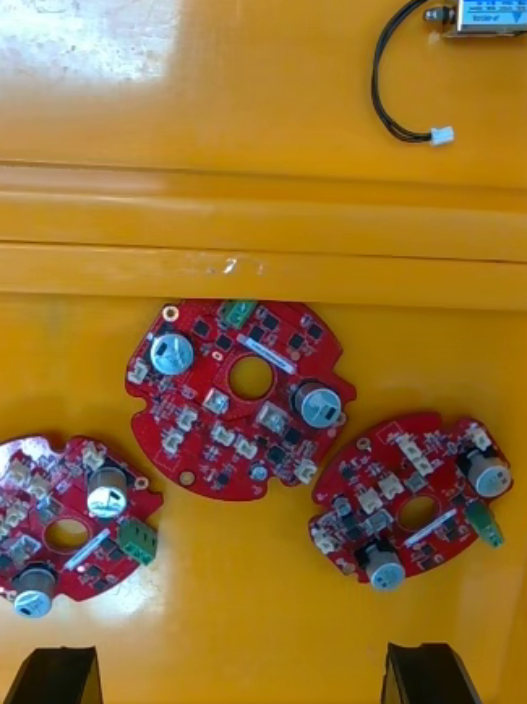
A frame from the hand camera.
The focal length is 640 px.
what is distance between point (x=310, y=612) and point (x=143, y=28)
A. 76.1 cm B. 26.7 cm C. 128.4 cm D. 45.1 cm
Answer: B
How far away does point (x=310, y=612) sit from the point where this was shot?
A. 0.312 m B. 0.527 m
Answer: A
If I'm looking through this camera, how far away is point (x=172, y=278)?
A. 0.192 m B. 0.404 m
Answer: A
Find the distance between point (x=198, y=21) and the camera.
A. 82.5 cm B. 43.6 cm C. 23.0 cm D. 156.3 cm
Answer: C
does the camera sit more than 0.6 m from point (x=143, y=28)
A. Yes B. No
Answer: B
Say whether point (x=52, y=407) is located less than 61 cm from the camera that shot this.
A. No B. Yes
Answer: B
